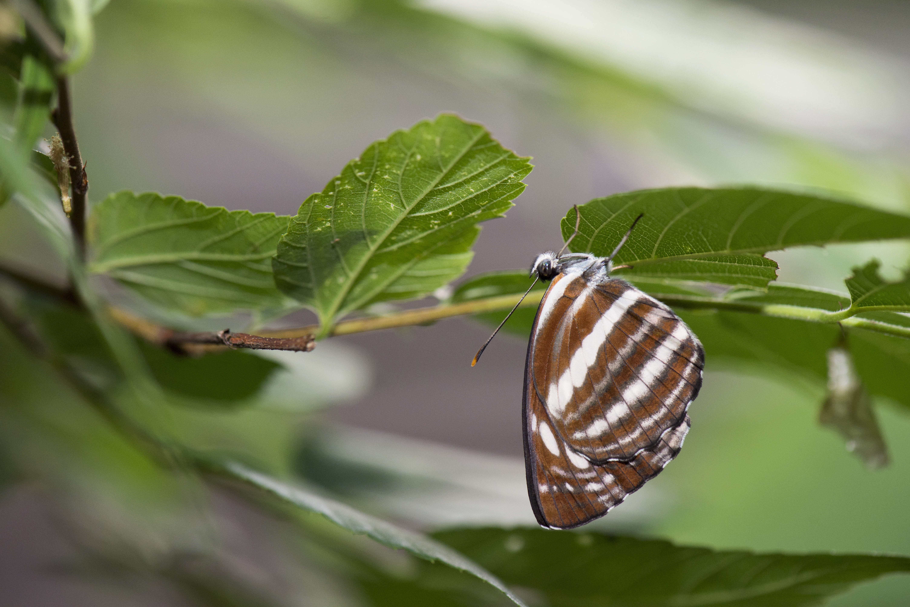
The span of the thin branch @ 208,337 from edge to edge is 0.2 centimetres.
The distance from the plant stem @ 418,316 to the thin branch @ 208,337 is 2.2 centimetres.
